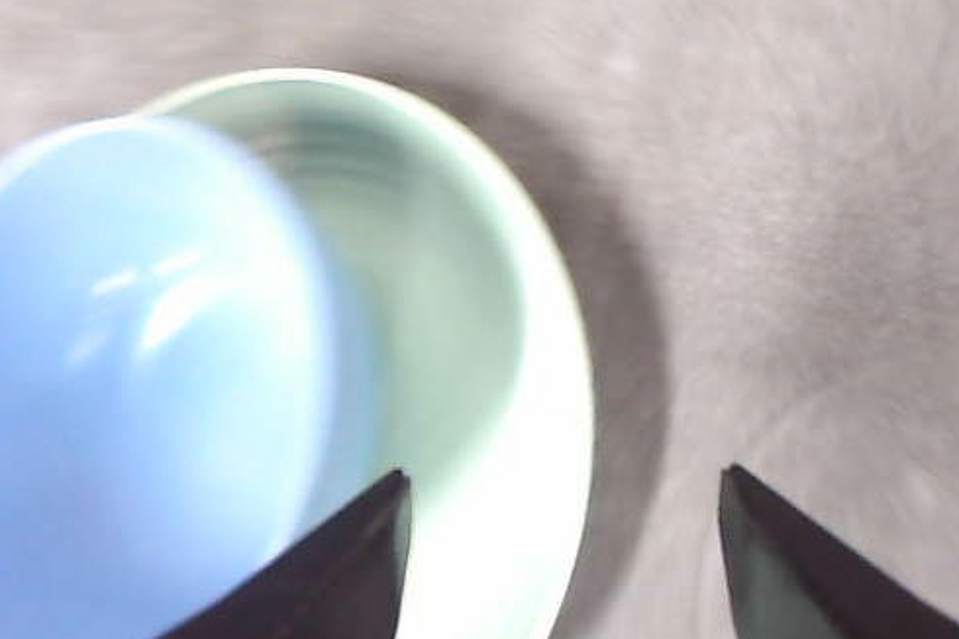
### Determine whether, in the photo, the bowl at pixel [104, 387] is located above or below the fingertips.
Above

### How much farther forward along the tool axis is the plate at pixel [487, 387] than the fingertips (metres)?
~0.101 m

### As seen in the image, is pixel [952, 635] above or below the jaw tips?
Below

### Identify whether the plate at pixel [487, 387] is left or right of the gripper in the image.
Left

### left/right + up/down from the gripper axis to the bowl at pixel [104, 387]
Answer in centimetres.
Left 13.1 cm, then down 4.7 cm

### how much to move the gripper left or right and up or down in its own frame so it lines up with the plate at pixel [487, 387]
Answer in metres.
Left 0.020 m, then down 0.036 m

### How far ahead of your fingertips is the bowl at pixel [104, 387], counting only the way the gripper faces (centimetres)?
~12.3 cm

